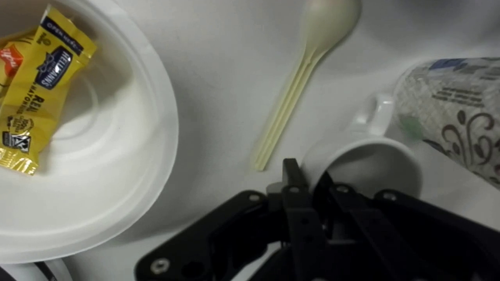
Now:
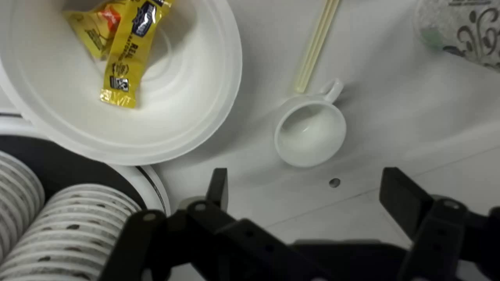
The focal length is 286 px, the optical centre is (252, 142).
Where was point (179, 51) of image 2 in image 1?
[108, 107]
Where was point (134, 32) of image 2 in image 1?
[39, 82]
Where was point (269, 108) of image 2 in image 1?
[220, 184]
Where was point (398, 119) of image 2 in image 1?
hidden
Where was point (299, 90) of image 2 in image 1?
[257, 167]
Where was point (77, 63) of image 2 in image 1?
out of view
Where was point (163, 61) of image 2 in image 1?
[86, 118]
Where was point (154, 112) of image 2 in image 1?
[64, 181]
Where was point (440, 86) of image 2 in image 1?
hidden
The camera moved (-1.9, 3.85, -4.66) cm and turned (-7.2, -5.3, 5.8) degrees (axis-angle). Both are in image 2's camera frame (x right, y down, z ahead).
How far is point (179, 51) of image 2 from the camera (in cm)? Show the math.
Same point in image 1: (108, 107)
Lens distortion: small
Corrected for the turn = (108, 107) rotated by (7.2, 5.3, -5.8) degrees = (133, 85)
Shift in x = 133 − 179 = -46 px
Pixels from centre = 133 − 252 = -119 px
Depth = (focal length × move right − pixels from centre × move ahead) / shift = (286 × (-1.9) − (-119) × (-4.66)) / (-46) = (-543.4 − 554.54) / (-46) = -1097.94 / (-46) = 23.9 cm
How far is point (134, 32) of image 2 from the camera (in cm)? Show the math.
Same point in image 1: (39, 82)
Lens distortion: small
Corrected for the turn = (39, 82) rotated by (7.2, 5.3, -5.8) degrees = (66, 69)
Shift in x = 66 − 134 = -68 px
Pixels from centre = 66 − 252 = -186 px
Depth = (focal length × move right − pixels from centre × move ahead) / shift = (286 × (-1.9) − (-186) × (-4.66)) / (-68) = (-543.4 − 866.76) / (-68) = -1410.16 / (-68) = 20.7 cm
